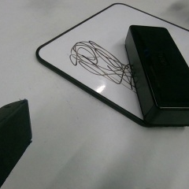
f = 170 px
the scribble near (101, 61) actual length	81 mm.
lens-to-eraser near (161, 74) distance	156 mm.
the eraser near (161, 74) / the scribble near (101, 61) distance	76 mm.
